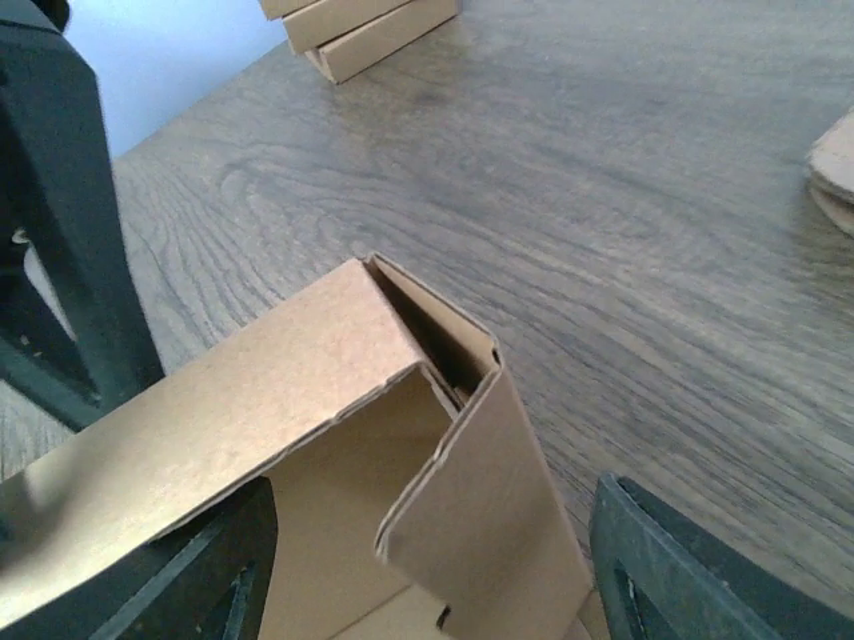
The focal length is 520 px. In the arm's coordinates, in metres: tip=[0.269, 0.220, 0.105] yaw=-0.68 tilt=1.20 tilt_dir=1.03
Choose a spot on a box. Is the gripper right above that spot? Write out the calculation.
Box: at (363, 394)
Spot straight below the gripper: (433, 507)
Gap right in the picture ≈ 0.004 m
Gap up in the picture ≈ 0.000 m
Picture right, in the arm's axes = (cos(yaw), sin(yaw)) = (cos(-0.68), sin(-0.68)) = (0.778, -0.629)
Picture up, in the arm's axes = (-sin(yaw), cos(yaw)) = (0.629, 0.778)
Move = gap right × picture right + gap up × picture up = 0.004 × (0.778, -0.629) + 0.000 × (0.629, 0.778) = (0.003, -0.003) m
New position = tip + move = (0.269, 0.220) + (0.003, -0.003) = (0.272, 0.217) m
Distance to move = √(0.003² + (-0.003)²) = 0.004 m
Lined up (within 0.02 m)? 0.004 < 0.02, so yes
